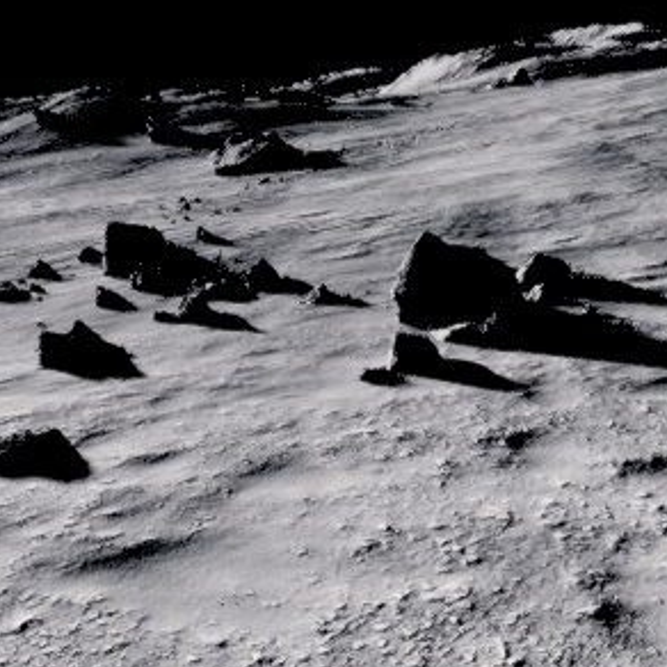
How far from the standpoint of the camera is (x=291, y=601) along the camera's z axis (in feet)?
13.0

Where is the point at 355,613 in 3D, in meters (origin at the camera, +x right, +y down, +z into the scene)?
(0.11, 1.54, 3.85)

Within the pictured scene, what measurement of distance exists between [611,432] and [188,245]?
1795cm

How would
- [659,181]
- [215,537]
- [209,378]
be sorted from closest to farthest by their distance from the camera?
1. [215,537]
2. [209,378]
3. [659,181]

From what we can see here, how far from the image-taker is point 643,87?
71857 mm

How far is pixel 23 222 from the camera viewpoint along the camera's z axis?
110 ft

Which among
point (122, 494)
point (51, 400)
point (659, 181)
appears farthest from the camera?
point (659, 181)

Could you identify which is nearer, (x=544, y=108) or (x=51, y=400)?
(x=51, y=400)

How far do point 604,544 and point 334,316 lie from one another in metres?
8.19

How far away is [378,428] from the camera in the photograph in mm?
7036

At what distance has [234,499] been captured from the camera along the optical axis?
5443mm

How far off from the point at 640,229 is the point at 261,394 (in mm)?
12642

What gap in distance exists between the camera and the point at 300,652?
3502 mm

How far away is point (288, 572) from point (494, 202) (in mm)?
21875

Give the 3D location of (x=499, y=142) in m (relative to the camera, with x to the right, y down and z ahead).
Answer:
(9.20, -10.56, 45.77)

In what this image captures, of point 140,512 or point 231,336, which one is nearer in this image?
point 140,512

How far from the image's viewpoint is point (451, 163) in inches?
1545

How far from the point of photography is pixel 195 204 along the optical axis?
33.8m

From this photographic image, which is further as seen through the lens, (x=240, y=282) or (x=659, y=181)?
(x=659, y=181)

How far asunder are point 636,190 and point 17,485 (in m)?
21.9

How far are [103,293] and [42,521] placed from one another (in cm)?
1058

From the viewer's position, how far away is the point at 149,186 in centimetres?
4894

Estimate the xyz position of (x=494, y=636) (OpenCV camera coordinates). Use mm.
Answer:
(808, 1552, 3640)
